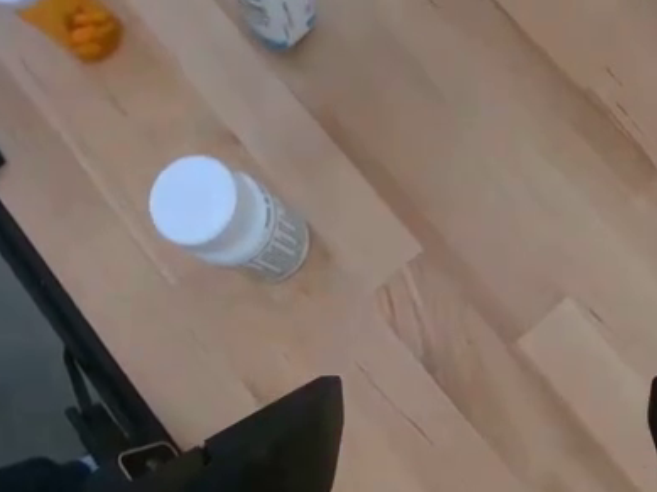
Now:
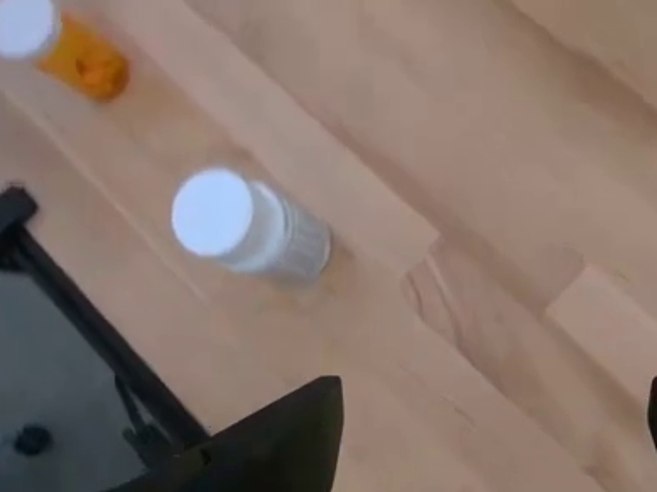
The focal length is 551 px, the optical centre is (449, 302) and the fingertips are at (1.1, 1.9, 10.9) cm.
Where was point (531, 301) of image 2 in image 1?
[503, 328]
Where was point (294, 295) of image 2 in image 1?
[267, 290]
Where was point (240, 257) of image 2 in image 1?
[216, 249]
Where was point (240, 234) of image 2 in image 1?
[219, 225]
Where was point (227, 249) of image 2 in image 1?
[203, 239]
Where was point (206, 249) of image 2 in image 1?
[182, 237]
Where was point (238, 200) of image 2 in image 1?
[222, 191]
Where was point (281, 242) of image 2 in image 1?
[260, 238]
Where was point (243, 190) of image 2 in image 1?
[228, 180]
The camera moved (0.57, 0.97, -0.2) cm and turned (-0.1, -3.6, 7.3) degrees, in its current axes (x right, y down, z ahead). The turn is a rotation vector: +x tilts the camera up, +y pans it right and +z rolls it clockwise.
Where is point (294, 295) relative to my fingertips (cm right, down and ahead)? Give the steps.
Match in image 1: (267, 290)
Lens distortion: small
Without the rotation = (267, 290) rotated by (0.1, 3.6, -7.3) degrees = (304, 310)
Disparity in y = 310 - 295 = 15 px
Pixels from centre = 310 - 302 = 8 px
Depth = (focal length * move down - pixels from centre * move ahead) / disparity = (551 * 0.97 - 8 * (-0.2)) / 15 = (534.47 - (-1.6)) / 15 = 536.07 / 15 = 35.7 cm
Right of the camera = (x - centre x) * depth / focal length = (294 - 449) * 35.7 / 551 = -10.0 cm
Down from the camera = (y - centre y) * depth / focal length = (295 - 302) * 35.7 / 551 = -0.5 cm
From the fingertips = (right, down, depth) - fingertips = (-10.0, -0.5, 35.7) - (1.1, 1.9, 10.9) = (-11.1, -2.4, 24.8) cm
Between the fingers? no
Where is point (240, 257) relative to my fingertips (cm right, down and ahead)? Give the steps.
Match in image 1: (216, 249)
Lens distortion: small
Without the rotation = (216, 249) rotated by (0.1, 3.6, -7.3) degrees = (251, 276)
Disparity in y = 276 - 257 = 19 px
Pixels from centre = 276 - 302 = -26 px
Depth = (focal length * move down - pixels from centre * move ahead) / disparity = (551 * 0.97 - (-26) * (-0.2)) / 19 = (534.47 - 5.2) / 19 = 529.27 / 19 = 27.9 cm
Right of the camera = (x - centre x) * depth / focal length = (240 - 449) * 27.9 / 551 = -10.6 cm
Down from the camera = (y - centre y) * depth / focal length = (257 - 302) * 27.9 / 551 = -2.3 cm
From the fingertips = (right, down, depth) - fingertips = (-10.6, -2.3, 27.9) - (1.1, 1.9, 10.9) = (-11.7, -4.2, 17.0) cm
Between the fingers? no
